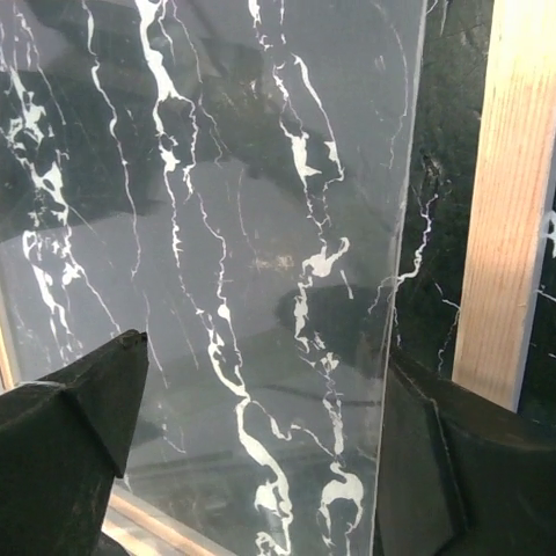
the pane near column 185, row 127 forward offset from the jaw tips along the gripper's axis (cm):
9.6
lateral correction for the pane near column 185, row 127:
left
